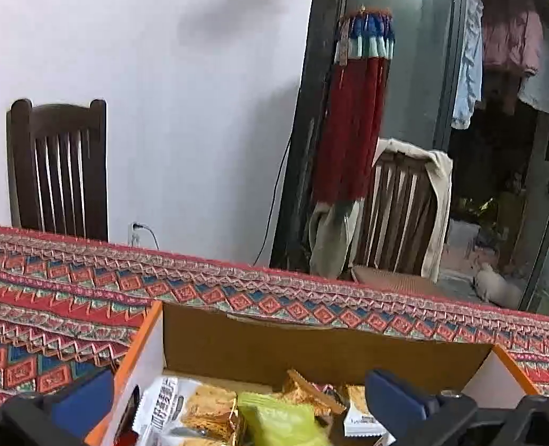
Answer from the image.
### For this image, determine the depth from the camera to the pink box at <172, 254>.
I don't see any pink box in this image.

